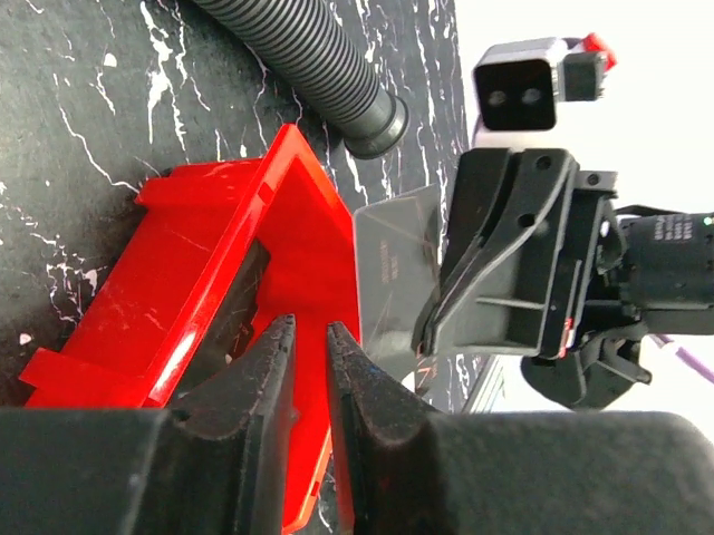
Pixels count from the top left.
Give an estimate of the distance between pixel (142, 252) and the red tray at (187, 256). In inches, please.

1.4 inches

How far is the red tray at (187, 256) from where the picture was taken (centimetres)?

18.5 centimetres

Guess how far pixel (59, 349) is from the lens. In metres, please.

0.193 metres

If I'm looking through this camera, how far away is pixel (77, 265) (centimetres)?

19.8 centimetres

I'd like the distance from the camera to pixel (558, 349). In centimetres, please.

23.9 centimetres

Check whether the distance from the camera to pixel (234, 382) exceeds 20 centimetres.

no

